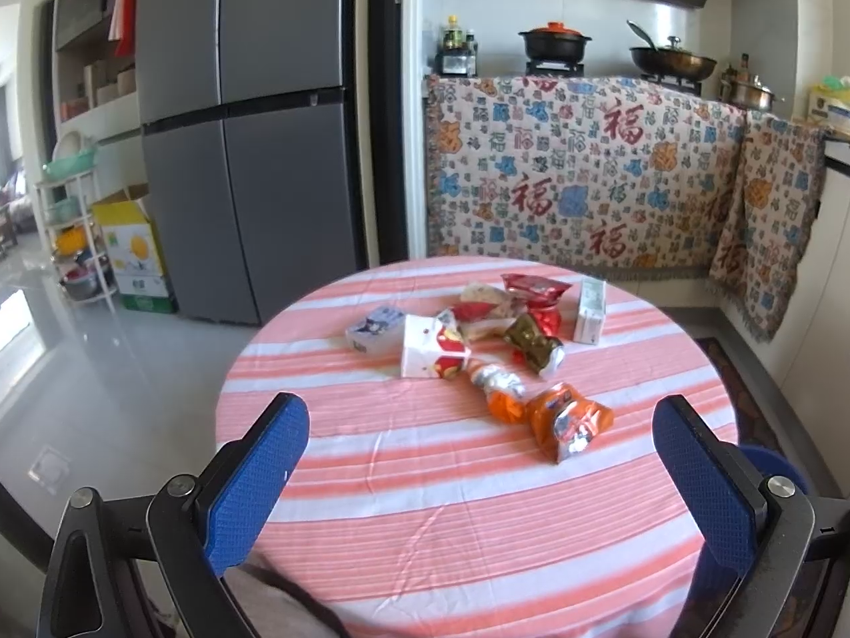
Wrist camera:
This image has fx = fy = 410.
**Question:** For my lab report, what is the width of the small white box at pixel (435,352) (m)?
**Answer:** 0.082m

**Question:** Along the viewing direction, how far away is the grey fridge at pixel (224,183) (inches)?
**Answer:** 44.2in

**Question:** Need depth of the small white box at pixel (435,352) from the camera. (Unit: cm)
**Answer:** 48.6cm

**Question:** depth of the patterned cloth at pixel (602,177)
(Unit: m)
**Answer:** 1.127m

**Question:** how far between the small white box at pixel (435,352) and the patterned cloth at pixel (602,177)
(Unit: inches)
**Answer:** 33.5in

